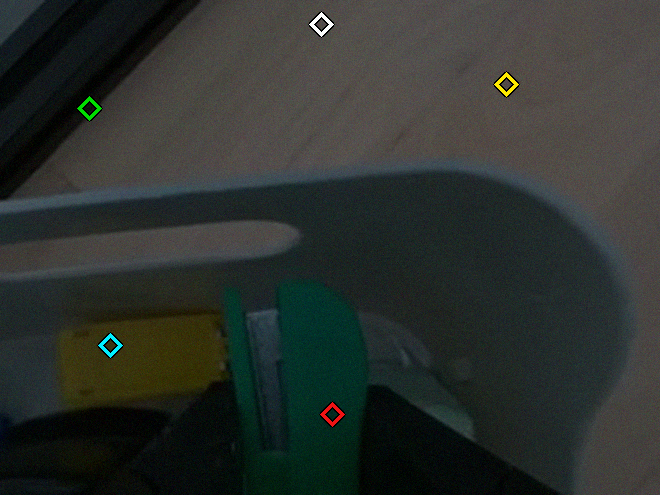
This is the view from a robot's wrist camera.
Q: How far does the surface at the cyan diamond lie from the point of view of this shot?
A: Depth: 5.4 in.
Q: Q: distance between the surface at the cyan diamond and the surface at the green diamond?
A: About 2.7 in.
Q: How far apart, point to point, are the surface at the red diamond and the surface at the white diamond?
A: I'd say 4.8 in.
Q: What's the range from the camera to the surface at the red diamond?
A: Somewhere near 3.7 in.
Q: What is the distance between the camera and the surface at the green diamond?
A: It's about 6.8 in away.
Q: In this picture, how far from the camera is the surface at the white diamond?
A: Maybe 7.2 in.
